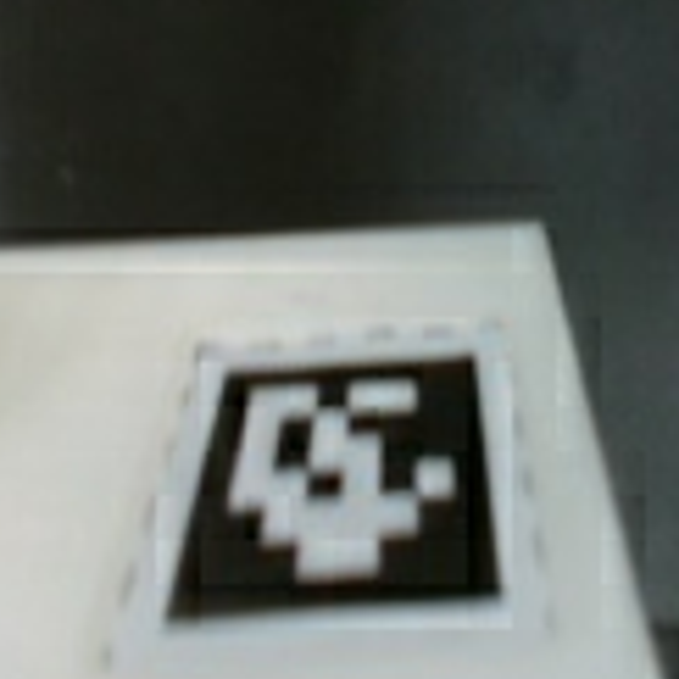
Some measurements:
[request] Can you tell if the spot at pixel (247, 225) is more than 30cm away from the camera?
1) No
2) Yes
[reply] 1)
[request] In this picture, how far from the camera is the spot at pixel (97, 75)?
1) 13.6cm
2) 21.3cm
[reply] 1)
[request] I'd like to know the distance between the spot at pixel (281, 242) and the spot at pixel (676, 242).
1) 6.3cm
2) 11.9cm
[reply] 1)
